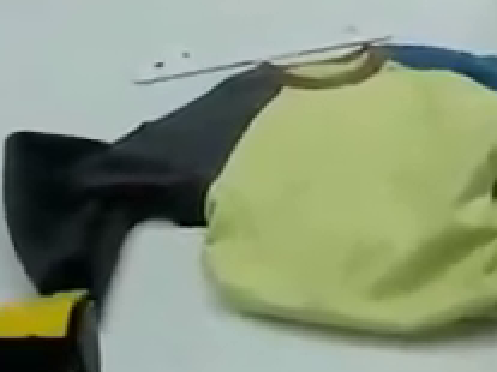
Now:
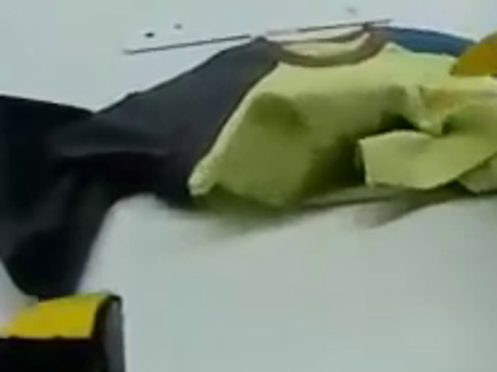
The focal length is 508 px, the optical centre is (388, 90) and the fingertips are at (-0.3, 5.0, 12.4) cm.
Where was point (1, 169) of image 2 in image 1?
[26, 200]
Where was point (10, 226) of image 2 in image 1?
[39, 253]
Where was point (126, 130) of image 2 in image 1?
[140, 160]
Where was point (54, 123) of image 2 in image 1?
[73, 155]
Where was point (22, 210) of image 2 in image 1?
[45, 237]
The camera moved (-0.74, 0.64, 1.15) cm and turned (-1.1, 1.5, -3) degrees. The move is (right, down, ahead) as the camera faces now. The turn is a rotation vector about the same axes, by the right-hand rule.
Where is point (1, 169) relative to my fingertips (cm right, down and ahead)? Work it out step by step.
Match in image 1: (26, 200)
Lens distortion: too large to triangulate
Depth: about 22.8 cm
Right of the camera: about -22.4 cm
Down from the camera: about 4.5 cm
From the fingertips = (right, down, depth) - fingertips = (-22.4, 4.5, 22.8) - (-0.3, 5.0, 12.4) = (-22.1, -0.5, 10.4) cm
If I closed now, would that point be between the fingertips? no
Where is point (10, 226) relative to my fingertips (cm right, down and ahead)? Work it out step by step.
Match in image 1: (39, 253)
Lens distortion: too large to triangulate
Depth: about 20.2 cm
Right of the camera: about -19.5 cm
Down from the camera: about 7.0 cm
From the fingertips = (right, down, depth) - fingertips = (-19.5, 7.0, 20.2) - (-0.3, 5.0, 12.4) = (-19.2, 2.0, 7.8) cm
If I closed now, would that point be between the fingertips? no
